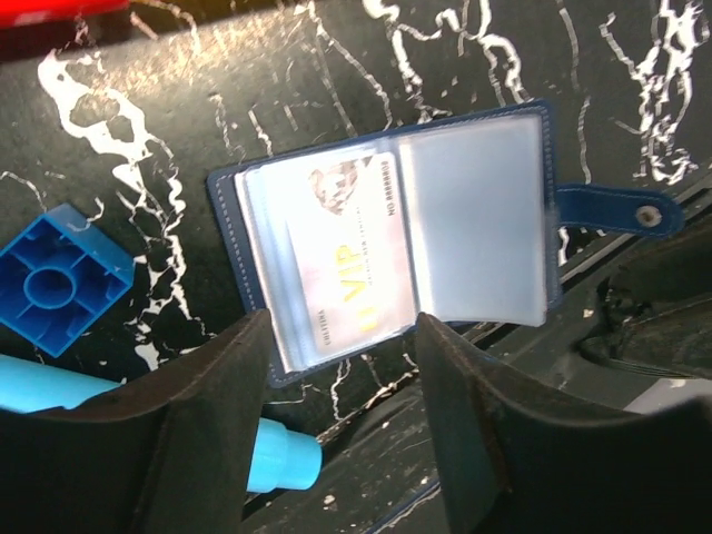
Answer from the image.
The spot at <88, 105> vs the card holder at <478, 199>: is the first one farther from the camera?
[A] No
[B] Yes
A

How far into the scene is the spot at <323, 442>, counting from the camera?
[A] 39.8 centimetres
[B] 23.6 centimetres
B

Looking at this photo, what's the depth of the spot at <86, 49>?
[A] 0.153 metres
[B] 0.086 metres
A

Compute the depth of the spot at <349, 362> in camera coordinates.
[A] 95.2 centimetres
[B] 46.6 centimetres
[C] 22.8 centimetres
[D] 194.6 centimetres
C

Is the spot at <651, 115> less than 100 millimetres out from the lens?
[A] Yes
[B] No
B

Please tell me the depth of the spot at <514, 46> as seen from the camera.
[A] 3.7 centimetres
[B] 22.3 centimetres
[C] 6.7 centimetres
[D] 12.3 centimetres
B

